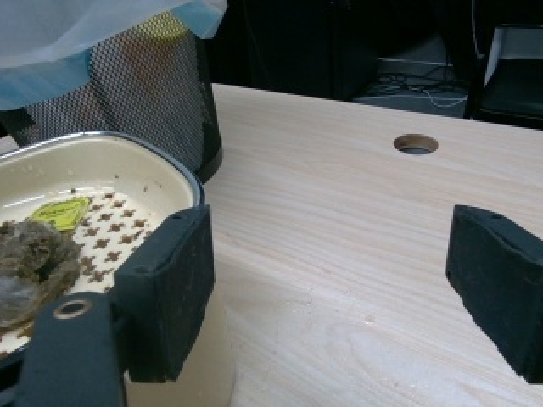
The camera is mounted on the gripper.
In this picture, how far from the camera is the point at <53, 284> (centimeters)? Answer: 14.6 centimeters.
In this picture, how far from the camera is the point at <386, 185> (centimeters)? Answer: 35.4 centimeters.
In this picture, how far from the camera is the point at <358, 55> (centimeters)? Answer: 193.4 centimeters.
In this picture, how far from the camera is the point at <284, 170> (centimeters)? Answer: 40.0 centimeters.
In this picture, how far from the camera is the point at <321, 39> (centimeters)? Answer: 166.5 centimeters.
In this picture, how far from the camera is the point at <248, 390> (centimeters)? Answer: 21.2 centimeters.
